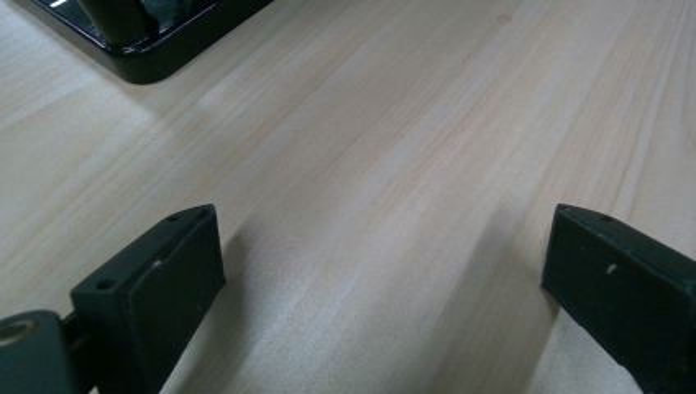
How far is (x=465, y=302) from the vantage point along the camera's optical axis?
96 mm

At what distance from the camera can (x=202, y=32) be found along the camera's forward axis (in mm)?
135

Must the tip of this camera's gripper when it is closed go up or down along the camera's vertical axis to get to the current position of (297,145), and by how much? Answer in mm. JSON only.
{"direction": "up", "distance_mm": 25}

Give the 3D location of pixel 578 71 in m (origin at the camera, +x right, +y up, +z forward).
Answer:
(0.089, 0.049, 0.137)

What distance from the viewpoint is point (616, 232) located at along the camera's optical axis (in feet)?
0.234

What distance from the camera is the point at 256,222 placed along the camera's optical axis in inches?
4.19

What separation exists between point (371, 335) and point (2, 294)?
10.0 cm

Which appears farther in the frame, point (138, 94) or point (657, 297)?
point (138, 94)

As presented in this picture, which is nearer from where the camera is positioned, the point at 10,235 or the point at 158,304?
the point at 158,304

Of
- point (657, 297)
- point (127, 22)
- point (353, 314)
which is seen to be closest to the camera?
point (657, 297)

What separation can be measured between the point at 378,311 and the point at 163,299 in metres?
0.053

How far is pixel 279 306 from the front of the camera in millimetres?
96

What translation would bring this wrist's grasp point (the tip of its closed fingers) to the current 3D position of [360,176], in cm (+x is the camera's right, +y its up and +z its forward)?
(-0.6, 1.4, 0.1)

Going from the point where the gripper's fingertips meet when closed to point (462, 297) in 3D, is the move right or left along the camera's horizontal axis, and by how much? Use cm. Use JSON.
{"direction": "right", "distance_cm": 2.1}

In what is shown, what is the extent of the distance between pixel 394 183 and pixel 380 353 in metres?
0.050

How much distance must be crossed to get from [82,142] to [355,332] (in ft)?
0.359

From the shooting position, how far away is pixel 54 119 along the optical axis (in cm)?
12.4

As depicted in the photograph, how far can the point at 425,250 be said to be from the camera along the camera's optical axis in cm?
10.3

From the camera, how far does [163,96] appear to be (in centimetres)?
12.9

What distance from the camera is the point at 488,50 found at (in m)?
0.142

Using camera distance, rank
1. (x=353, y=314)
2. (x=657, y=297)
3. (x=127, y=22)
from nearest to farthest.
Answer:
(x=657, y=297) < (x=353, y=314) < (x=127, y=22)

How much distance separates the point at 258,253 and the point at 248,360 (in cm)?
2.8

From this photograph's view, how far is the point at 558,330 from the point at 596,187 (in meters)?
0.049

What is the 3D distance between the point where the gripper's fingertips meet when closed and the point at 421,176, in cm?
2.0

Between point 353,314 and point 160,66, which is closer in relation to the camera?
point 353,314

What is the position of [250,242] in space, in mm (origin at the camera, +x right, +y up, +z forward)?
(-29, -13, 104)

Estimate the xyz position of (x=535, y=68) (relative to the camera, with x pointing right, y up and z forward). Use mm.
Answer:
(73, 50, 138)
